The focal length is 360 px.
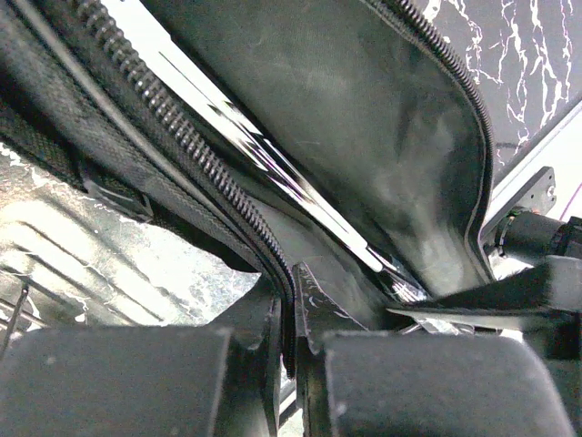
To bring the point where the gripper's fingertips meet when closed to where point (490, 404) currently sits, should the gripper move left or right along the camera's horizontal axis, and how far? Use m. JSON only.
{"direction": "right", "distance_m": 0.019}

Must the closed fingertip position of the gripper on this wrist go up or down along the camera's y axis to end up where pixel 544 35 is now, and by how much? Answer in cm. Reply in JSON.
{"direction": "up", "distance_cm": 22.5}

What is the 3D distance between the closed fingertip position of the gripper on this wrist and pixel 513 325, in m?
0.12

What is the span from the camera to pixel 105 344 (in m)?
0.03

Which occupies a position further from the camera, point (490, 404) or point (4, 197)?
point (4, 197)

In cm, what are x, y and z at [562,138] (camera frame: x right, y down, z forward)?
(36.5, -11.2, 47.4)

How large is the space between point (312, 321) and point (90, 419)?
2.27 inches

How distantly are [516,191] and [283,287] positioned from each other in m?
0.47

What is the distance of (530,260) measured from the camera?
427mm

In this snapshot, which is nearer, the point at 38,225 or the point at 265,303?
the point at 265,303

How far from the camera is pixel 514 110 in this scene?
0.40 metres

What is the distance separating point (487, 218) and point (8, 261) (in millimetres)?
479

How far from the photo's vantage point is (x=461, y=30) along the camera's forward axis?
329 millimetres

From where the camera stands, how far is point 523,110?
41.2 centimetres

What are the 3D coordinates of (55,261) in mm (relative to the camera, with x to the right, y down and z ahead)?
(-152, 26, 225)

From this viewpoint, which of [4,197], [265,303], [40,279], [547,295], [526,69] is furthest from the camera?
[526,69]

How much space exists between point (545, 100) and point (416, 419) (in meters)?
0.52

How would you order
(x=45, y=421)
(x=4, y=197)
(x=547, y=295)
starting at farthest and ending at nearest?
(x=4, y=197) → (x=547, y=295) → (x=45, y=421)

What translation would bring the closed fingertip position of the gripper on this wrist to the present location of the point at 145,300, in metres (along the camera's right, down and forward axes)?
(-0.107, 0.039, 0.113)

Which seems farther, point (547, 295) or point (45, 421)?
point (547, 295)

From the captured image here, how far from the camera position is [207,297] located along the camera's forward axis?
0.940 ft

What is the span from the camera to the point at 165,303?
0.888 ft

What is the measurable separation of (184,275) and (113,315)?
2.21 inches

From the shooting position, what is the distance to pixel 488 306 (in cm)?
17.3

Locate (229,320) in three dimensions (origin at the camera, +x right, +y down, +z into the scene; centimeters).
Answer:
(-1.5, 2.3, 8.4)

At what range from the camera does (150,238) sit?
0.25 meters

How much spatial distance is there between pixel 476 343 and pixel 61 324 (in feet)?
0.90
